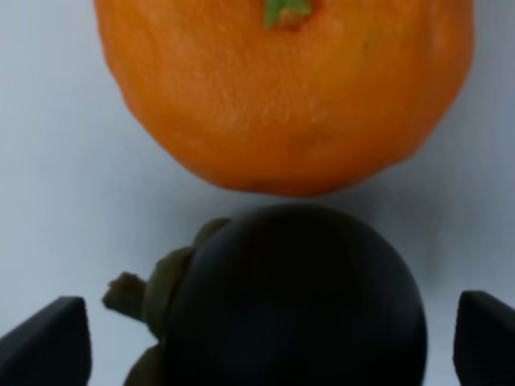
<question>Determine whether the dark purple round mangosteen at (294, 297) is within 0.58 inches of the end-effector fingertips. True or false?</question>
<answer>False.</answer>
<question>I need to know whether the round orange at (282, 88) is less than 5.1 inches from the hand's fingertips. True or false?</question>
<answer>True.</answer>
